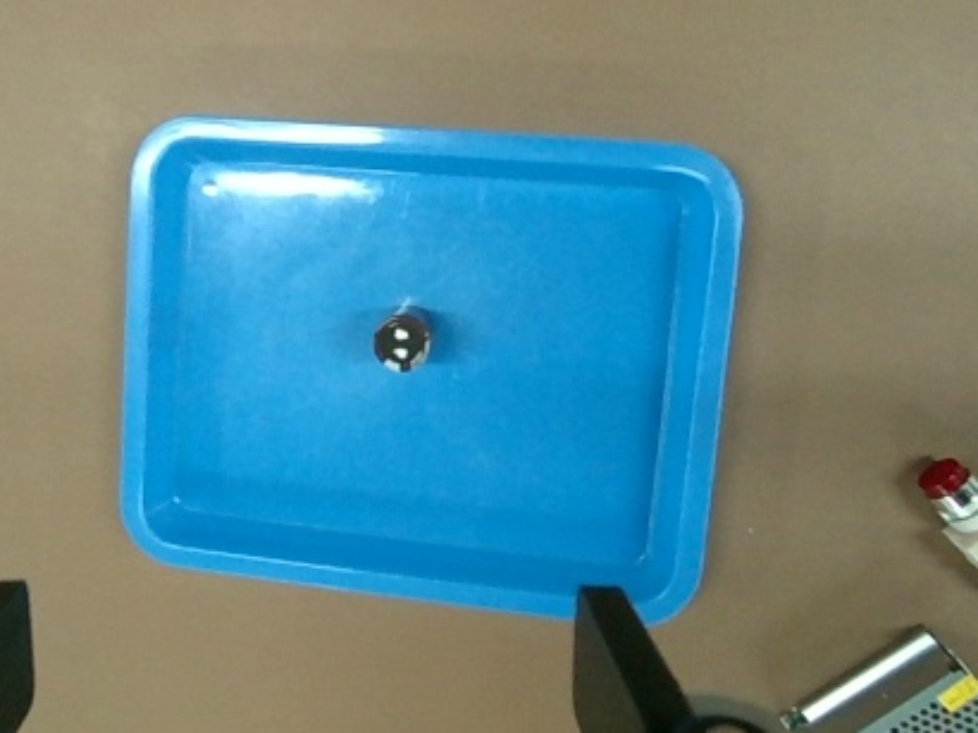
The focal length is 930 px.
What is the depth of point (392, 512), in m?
0.554
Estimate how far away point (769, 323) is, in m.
0.511
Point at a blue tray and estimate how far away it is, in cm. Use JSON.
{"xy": [161, 421], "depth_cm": 55.8}
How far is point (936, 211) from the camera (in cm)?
49.1
